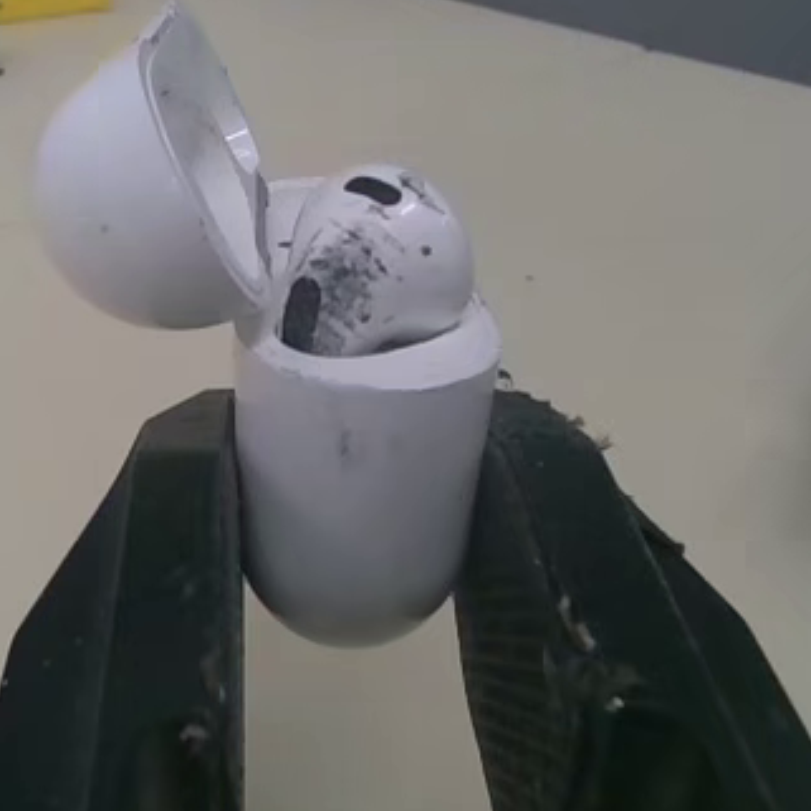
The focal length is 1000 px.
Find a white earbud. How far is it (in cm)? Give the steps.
Pixel: (380, 256)
Edge pixels: (289, 261), (471, 261)
Size in pixels = 471 − 289 = 182 px
Physical size ≈ 1.4 cm
Distance from the camera = focal length × physical size / size in pixels = 1000 × 1.4 / 182 = 7.7 cm
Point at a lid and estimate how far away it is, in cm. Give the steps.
Pixel: (150, 188)
Edge pixels: (115, 57), (183, 326)
Size in pixels = √((183 − 115)² + (326 − 57)²) = 277 px
Physical size ≈ 2.0 cm
Distance from the camera = focal length × physical size / size in pixels = 1000 × 2.0 / 277 = 7.2 cm
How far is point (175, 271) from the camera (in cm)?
7.1
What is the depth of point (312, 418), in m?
0.070
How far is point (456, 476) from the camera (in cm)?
7.4
